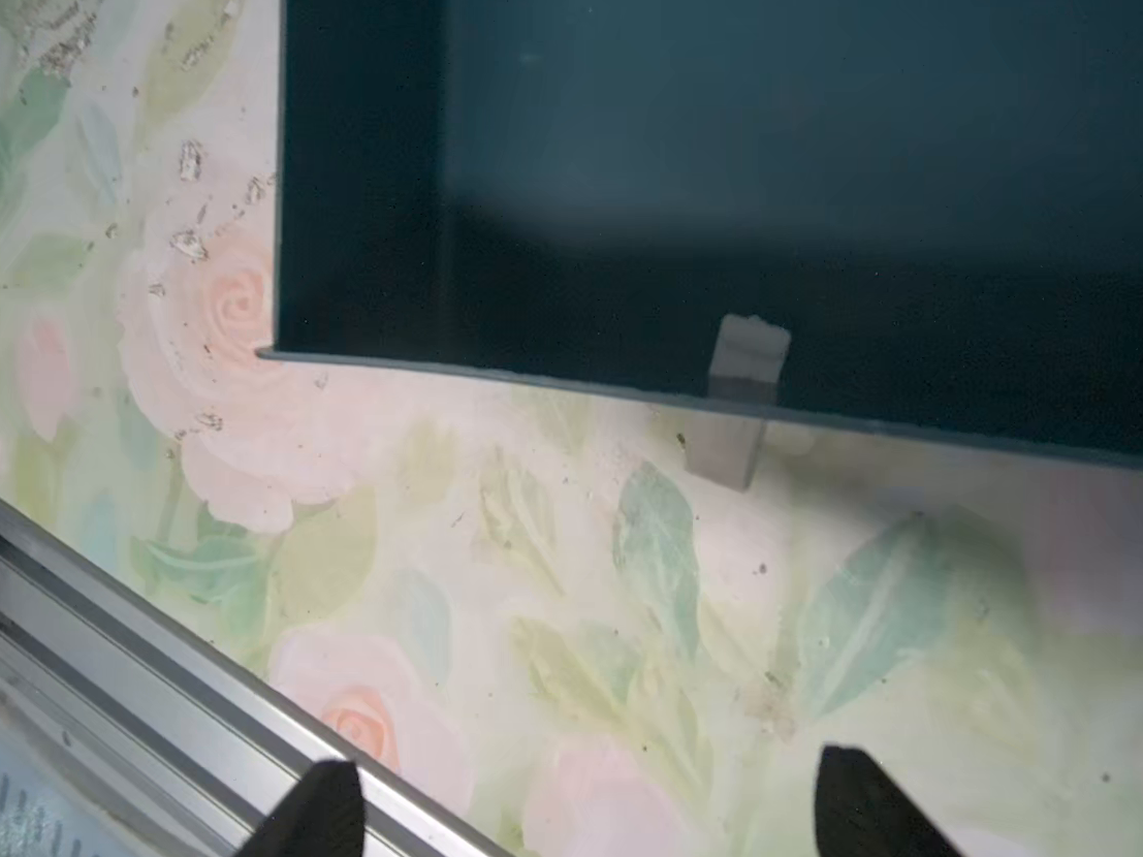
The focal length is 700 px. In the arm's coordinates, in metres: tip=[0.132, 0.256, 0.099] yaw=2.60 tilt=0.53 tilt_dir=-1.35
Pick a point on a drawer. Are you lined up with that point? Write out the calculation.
Drawer: pixel (857, 63)
Going straight down, the gripper lands at: (701, 565)
Error right in the picture ≈ 0.032 m
Error up in the picture ≈ 0.109 m
Picture right, in the arm's axes = (cos(yaw), sin(yaw)) = (cos(2.60), sin(2.60)) = (-0.857, 0.516)
Picture up, in the arm's axes = (-sin(yaw), cos(yaw)) = (-0.516, -0.857)
Move = error right × picture right + error up × picture up = 0.032 × (-0.857, 0.516) + 0.109 × (-0.516, -0.857) = (-0.084, -0.077) m
New position = tip + move = (0.132, 0.256) + (-0.084, -0.077) = (0.048, 0.179) m
Distance to move = √((-0.084)² + (-0.077)²) = 0.114 m
Lined up (within 0.02 m)? 0.114 ≥ 0.02, so no
